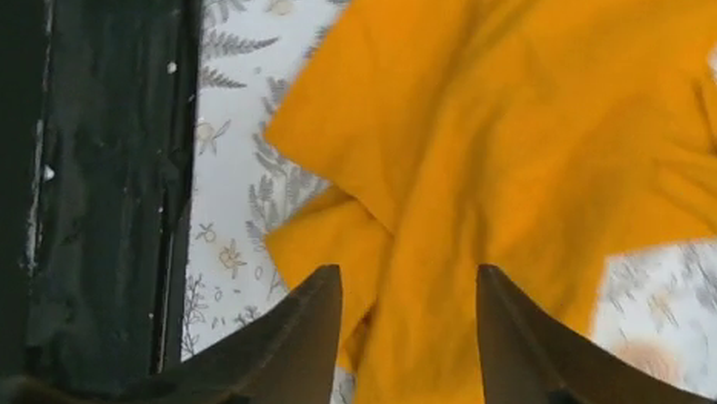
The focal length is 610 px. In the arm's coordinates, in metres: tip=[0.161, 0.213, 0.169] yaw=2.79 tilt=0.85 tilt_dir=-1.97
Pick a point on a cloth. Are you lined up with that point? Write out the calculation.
Cloth: at (541, 19)
Spot straight below the gripper: (395, 233)
Offset right in the image ≈ 0.070 m
Offset up in the image ≈ 0.103 m
Image right, in the arm's axes = (cos(yaw), sin(yaw)) = (cos(2.79), sin(2.79)) = (-0.939, 0.344)
Image up, in the arm's axes = (-sin(yaw), cos(yaw)) = (-0.344, -0.939)
Move = offset right × image right + offset up × image up = 0.070 × (-0.939, 0.344) + 0.103 × (-0.344, -0.939) = (-0.101, -0.073) m
Goal = tip + move = (0.161, 0.213) + (-0.101, -0.073) = (0.060, 0.140) m
Length of the move = √((-0.101)² + (-0.073)²) = 0.125 m
Lined up (within 0.02 m)? 0.125 ≥ 0.02, so no
